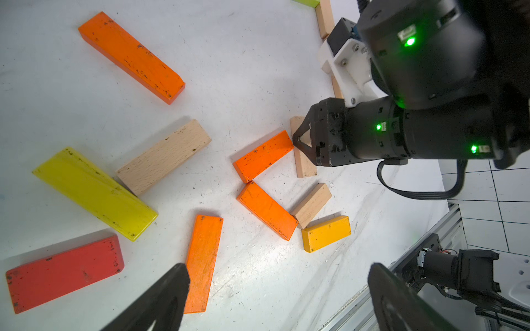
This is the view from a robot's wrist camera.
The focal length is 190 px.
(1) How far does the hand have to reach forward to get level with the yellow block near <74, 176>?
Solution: approx. 7.3 cm
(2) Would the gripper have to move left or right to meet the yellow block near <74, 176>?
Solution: left
